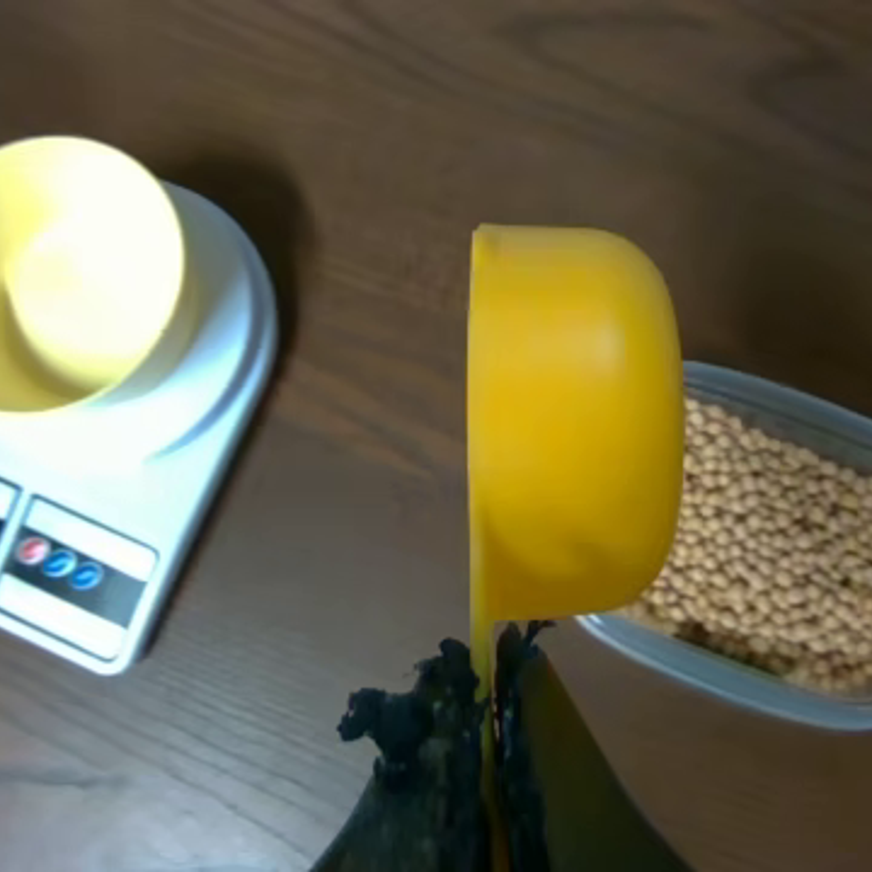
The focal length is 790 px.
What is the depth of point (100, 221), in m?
0.35
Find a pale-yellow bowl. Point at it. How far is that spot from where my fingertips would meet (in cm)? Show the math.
Where the fingertips would meet: at (460, 720), depth ≈ 9.5 cm
Pale-yellow bowl: at (42, 289), depth ≈ 35.9 cm
Ahead = object depth − fingertip depth = 35.9 − 9.5 = 26.4 cm
Right of the fingertips ≈ -19.2 cm
Down from the fingertips ≈ -10.0 cm
Distance = √(ahead² + right² + down²) = √(26.4² + (-19.2)² + (-10.0)²) = 34.1 cm
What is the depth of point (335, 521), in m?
0.38
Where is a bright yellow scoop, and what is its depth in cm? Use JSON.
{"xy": [575, 412], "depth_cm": 9.5}
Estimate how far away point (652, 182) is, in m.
0.41
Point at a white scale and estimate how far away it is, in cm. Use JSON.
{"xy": [25, 517], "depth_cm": 35.9}
